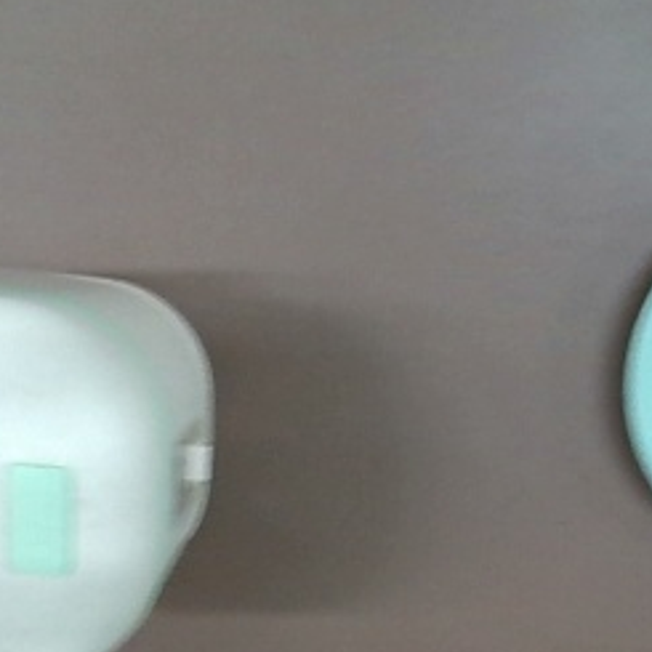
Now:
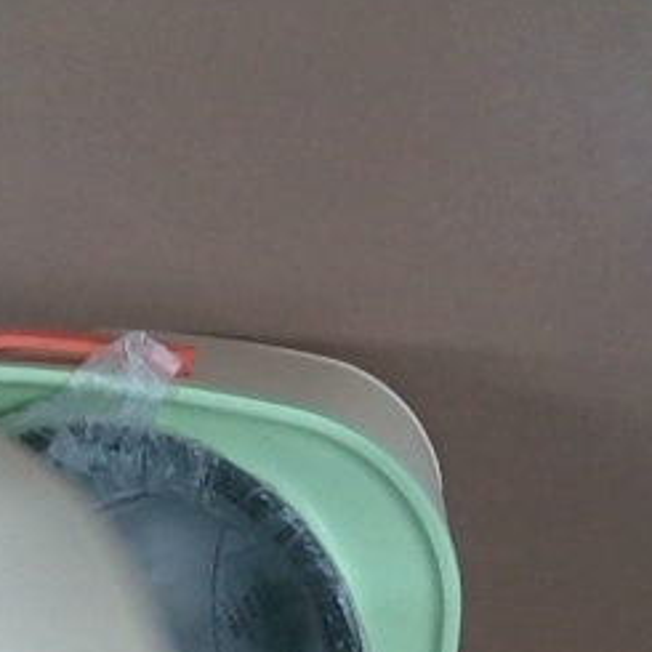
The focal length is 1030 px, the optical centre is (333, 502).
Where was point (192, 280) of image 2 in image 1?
[16, 230]
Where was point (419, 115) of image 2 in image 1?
[173, 92]
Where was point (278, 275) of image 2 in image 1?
[80, 222]
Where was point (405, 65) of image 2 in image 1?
[159, 54]
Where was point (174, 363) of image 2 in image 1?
out of view
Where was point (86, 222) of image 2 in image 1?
out of view
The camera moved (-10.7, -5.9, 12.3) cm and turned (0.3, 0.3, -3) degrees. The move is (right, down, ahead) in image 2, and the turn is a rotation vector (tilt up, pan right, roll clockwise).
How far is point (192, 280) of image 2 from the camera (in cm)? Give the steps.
In image 1: (16, 230)
Lens distortion: small
Without the rotation = (16, 230) rotated by (-0.3, -0.3, 3) degrees = (25, 219)
Disparity in x = 25 - 192 = -167 px
Pixels from centre = 25 - 333 = -308 px
Depth = (focal length × move right - pixels from centre × move ahead) / disparity = (1030 × (-10.7) - (-308) × 12.3) / (-167) = (-11021 - (-3788.4)) / (-167) = -7232.6 / (-167) = 43.3 cm
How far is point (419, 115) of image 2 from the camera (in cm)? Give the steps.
In image 1: (173, 92)
Lens distortion: small
Without the rotation = (173, 92) rotated by (-0.3, -0.3, 3) degrees = (189, 90)
Disparity in x = 189 - 419 = -230 px
Pixels from centre = 189 - 333 = -144 px
Depth = (focal length × move right - pixels from centre × move ahead) / disparity = (1030 × (-10.7) - (-144) × 12.3) / (-230) = (-11021 - (-1771.2)) / (-230) = -9249.8 / (-230) = 40.2 cm
